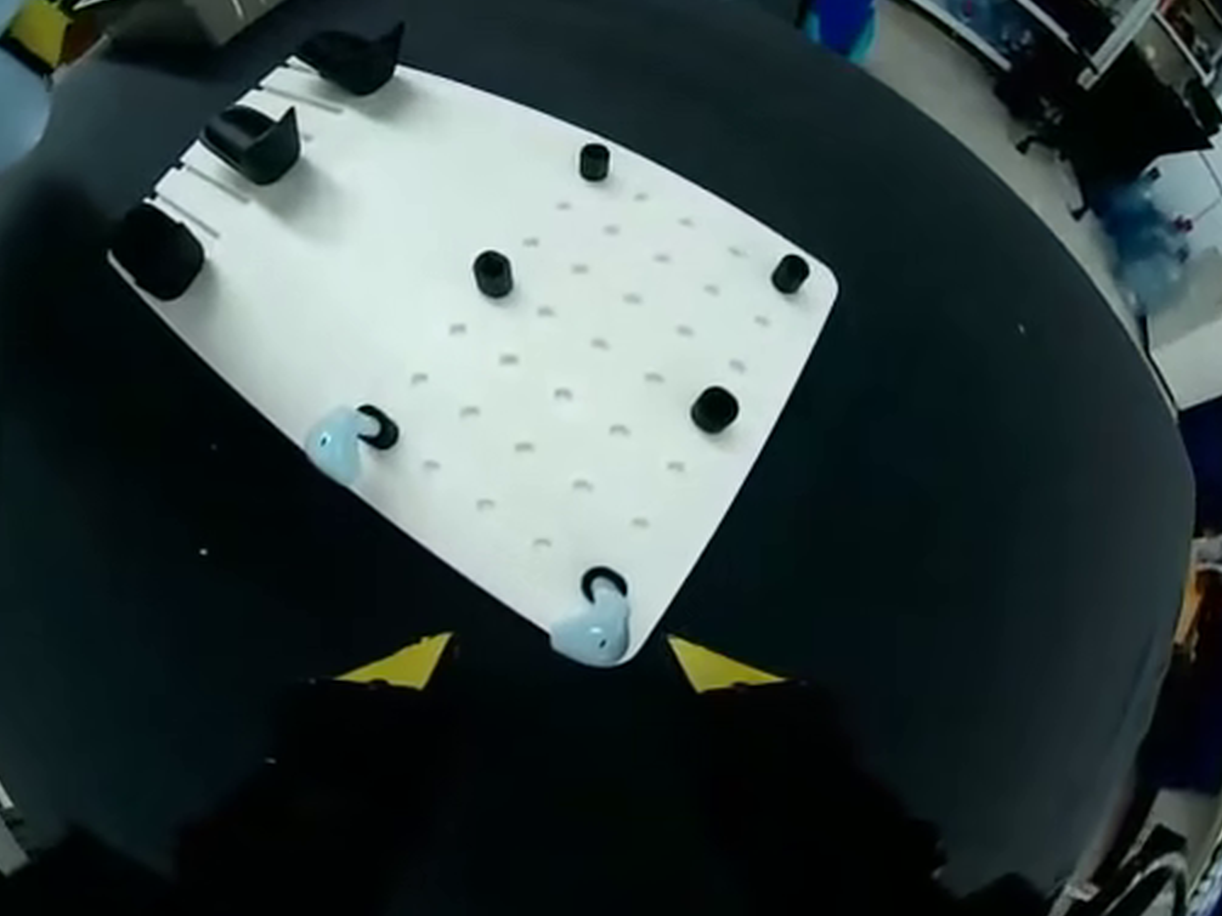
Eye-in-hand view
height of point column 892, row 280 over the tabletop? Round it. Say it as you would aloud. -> zero inches
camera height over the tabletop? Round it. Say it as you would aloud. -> six inches
